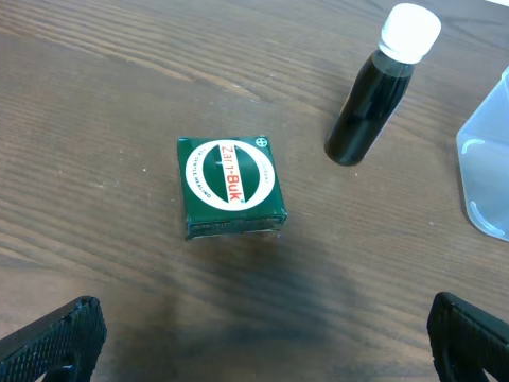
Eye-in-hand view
To place the small green box at column 232, row 197 at the white cap at column 411, row 27, which direction across the image would it travel, left or right?
Answer: right
Up or down in the image: which way must the white cap at column 411, row 27 move to reach the small green box at column 232, row 197?
Answer: down
Does the small green box at column 232, row 197 have a width above 1in? (yes/no)
Answer: yes
